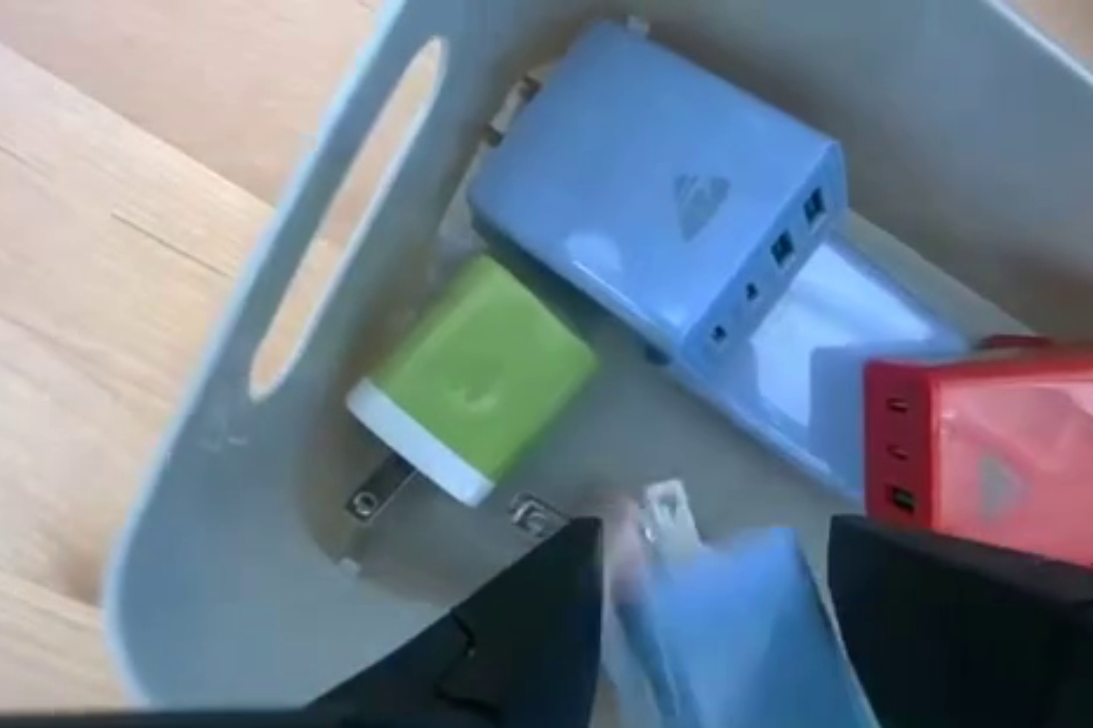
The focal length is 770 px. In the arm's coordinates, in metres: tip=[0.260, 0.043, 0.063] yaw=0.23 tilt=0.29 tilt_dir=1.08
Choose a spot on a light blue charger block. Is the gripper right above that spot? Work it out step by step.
Light blue charger block: at (743, 649)
Where the gripper would land: (727, 551)
Offset right in the image ~ -0.002 m
Offset up in the image ~ -0.008 m
Image right, in the arm's axes = (cos(yaw), sin(yaw)) = (cos(0.23), sin(0.23)) = (0.974, 0.228)
Image up, in the arm's axes = (-sin(yaw), cos(yaw)) = (-0.228, 0.974)
Move = offset right * image right + offset up * image up = -0.002 * (0.974, 0.228) + (-0.008) * (-0.228, 0.974) = (0.000, -0.008) m
New position = tip + move = (0.260, 0.043) + (0.000, -0.008) = (0.260, 0.035) m
Distance to move = sqrt(0.000**2 + (-0.008)**2) = 0.008 m
Lined up (within 0.02 m)? 0.008 < 0.02, so yes
